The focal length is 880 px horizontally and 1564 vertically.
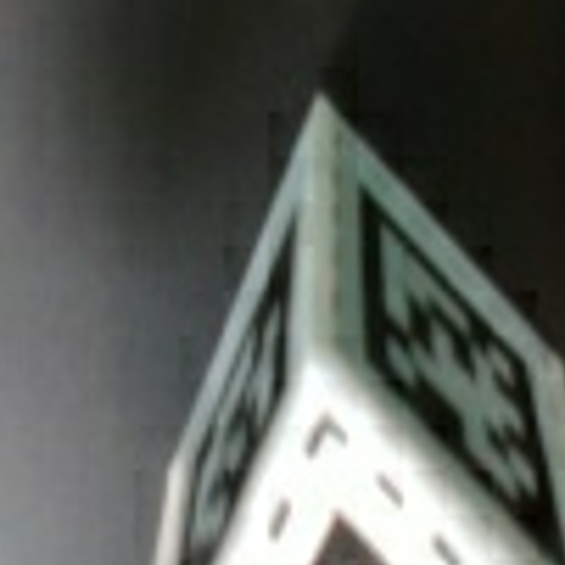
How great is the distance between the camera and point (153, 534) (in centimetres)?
10.2

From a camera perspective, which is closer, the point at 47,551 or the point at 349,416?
the point at 349,416

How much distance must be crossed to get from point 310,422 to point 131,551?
0.152 ft

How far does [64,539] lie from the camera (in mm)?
103

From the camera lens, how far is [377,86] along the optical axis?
0.09 meters

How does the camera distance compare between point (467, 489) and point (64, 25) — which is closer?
point (467, 489)

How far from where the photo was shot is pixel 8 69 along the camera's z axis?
8.9cm

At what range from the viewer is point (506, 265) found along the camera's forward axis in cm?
9.1

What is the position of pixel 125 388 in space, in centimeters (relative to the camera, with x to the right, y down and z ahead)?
(-1.7, 0.7, 9.8)

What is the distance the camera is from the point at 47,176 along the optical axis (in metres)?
0.09

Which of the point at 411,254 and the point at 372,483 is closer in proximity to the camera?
the point at 372,483

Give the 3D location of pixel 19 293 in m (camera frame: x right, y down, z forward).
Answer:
(-0.028, 0.001, 0.095)

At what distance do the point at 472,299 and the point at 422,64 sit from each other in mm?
14

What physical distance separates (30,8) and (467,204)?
4.5 cm

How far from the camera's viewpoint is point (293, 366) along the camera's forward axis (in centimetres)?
6.4

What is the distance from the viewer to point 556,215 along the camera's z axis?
9.0 centimetres

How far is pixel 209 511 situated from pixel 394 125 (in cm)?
2.9

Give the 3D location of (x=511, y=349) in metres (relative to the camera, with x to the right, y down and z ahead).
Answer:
(0.023, 0.004, 0.088)

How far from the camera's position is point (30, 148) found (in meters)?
0.09

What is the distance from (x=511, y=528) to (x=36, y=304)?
5.3 cm
